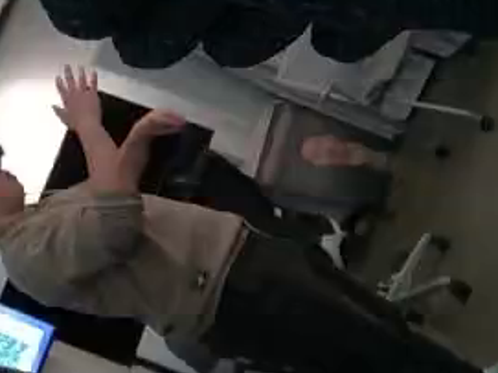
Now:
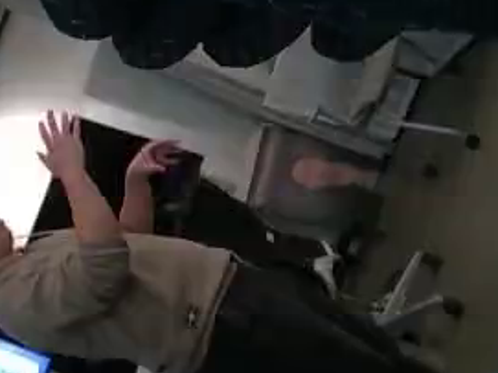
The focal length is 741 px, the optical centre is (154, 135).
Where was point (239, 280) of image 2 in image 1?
[250, 246]
